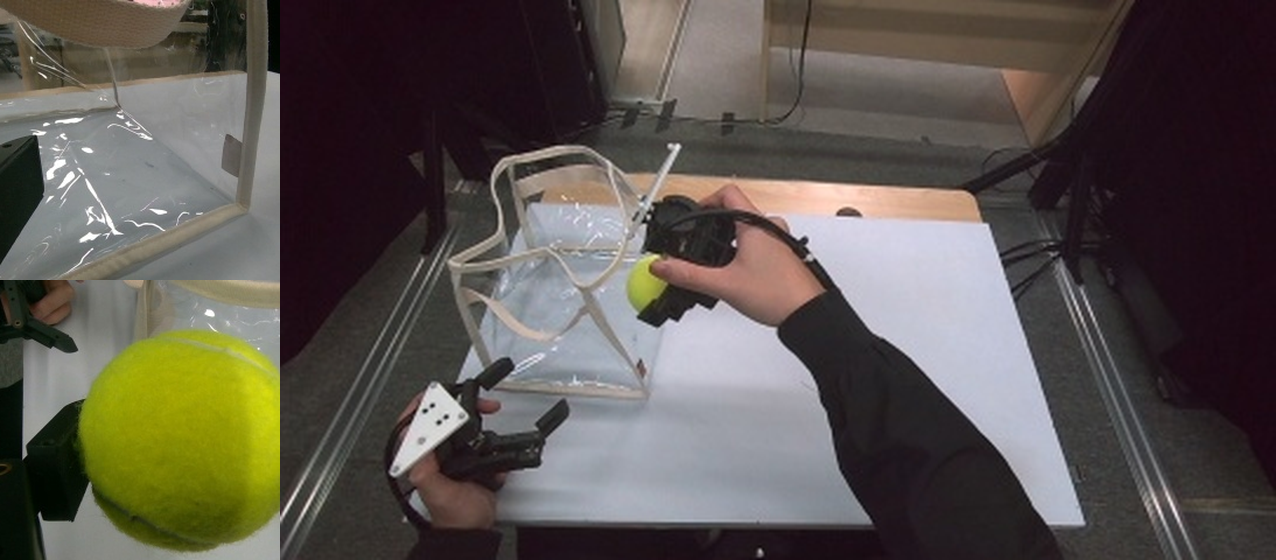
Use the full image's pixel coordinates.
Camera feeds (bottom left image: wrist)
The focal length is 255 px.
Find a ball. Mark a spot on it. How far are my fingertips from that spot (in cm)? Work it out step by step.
Where the fingertips would meet: at (184, 434), depth ≈ 11.2 cm
Ball: at (191, 437), depth ≈ 6.1 cm
Forward = object depth − fingertip depth = 6.1 − 11.2 = -5.1 cm
Right of the fingertips ≈ -0.2 cm
Down from the fingertips ≈ -0.2 cm
Distance = √(forward² + right² + down²) = √((-5.1)² + (-0.2)² + (-0.2)²) = 5.1 cm
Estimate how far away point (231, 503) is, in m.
0.061
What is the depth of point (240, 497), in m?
0.061
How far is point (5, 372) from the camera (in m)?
1.043
